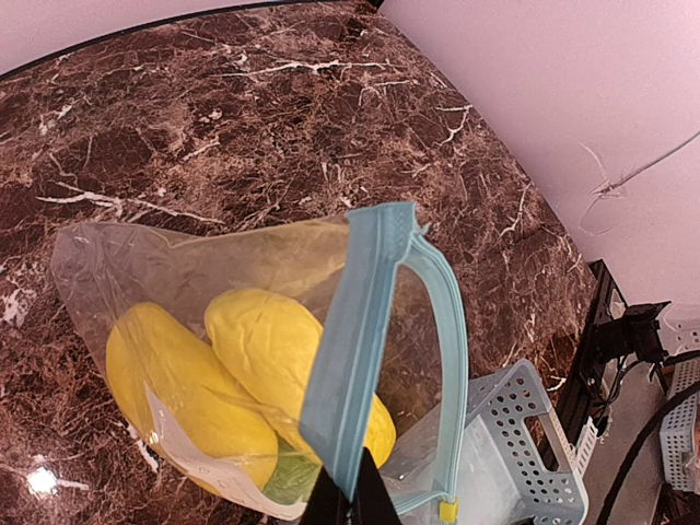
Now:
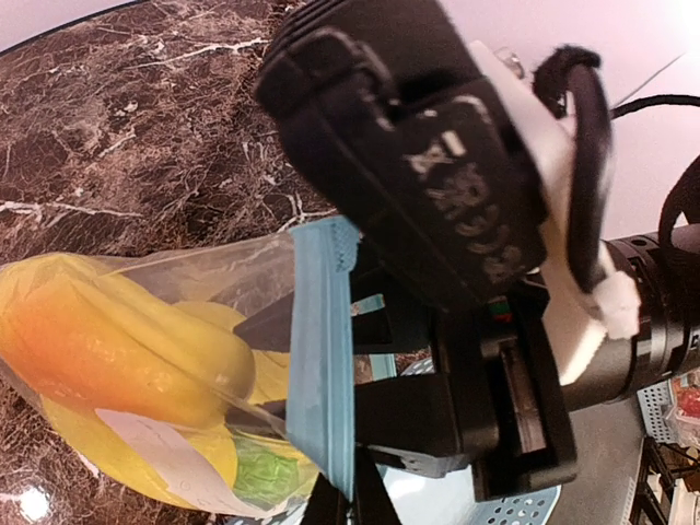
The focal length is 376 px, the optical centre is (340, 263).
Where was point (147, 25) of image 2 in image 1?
[230, 35]
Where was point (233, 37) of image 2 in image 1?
[313, 57]
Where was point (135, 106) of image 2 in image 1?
[219, 114]
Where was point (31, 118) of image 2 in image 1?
[114, 113]
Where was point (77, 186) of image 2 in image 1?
[160, 186]
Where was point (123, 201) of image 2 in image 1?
[205, 207]
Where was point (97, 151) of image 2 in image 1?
[182, 154]
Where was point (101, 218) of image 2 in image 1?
[183, 220]
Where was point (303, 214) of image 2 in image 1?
hidden
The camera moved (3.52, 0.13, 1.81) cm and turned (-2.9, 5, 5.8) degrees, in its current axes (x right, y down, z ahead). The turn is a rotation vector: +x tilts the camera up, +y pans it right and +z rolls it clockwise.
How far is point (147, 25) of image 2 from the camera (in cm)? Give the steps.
In image 1: (230, 35)
Lens distortion: too large to triangulate
Depth by eye ≈ 35.8 cm
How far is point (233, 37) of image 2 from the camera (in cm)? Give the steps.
In image 1: (313, 57)
Lens distortion: too large to triangulate
Depth by eye ≈ 41.8 cm
